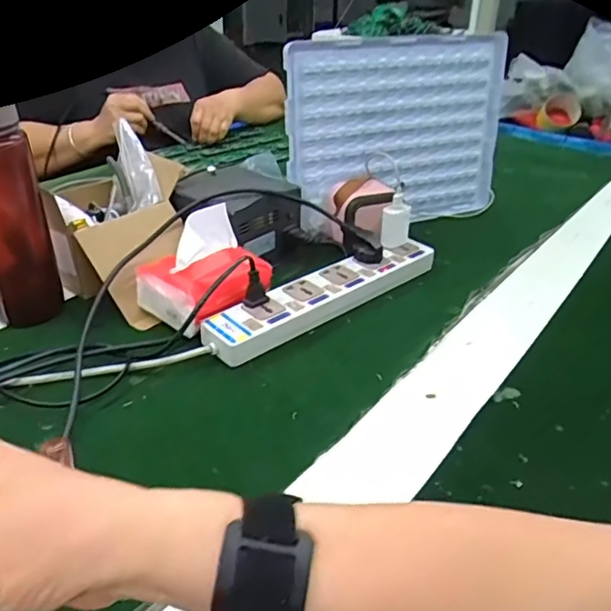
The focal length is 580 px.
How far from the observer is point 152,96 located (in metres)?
1.23

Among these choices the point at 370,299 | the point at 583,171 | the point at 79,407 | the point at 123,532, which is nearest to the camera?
the point at 123,532

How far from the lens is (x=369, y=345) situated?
0.60 m

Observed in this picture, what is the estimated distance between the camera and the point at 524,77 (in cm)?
124.9

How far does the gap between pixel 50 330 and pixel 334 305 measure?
1.019ft

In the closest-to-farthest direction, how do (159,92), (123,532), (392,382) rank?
(123,532) < (392,382) < (159,92)

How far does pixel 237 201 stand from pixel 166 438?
0.29 meters

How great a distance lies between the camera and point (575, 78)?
1.25 meters

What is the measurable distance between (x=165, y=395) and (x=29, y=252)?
0.724ft

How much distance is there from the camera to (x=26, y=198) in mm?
577

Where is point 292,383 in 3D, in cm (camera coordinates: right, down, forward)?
(-1.3, 7.4, 55.1)

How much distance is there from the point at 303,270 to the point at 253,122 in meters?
0.64

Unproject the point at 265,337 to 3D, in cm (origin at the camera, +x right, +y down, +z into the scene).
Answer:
(-4.0, 3.2, 57.0)

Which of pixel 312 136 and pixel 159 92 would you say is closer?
pixel 312 136

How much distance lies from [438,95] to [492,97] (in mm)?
88

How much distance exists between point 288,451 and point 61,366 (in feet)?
0.79

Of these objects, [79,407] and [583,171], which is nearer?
[79,407]

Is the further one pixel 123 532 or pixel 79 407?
pixel 79 407

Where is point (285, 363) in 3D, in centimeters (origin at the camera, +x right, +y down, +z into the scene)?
(-1.9, 5.7, 57.7)

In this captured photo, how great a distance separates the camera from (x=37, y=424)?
49.2cm

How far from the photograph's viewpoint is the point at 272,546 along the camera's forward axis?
0.732 feet

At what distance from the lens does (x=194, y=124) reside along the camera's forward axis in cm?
112.8

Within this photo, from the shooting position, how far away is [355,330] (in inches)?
24.77
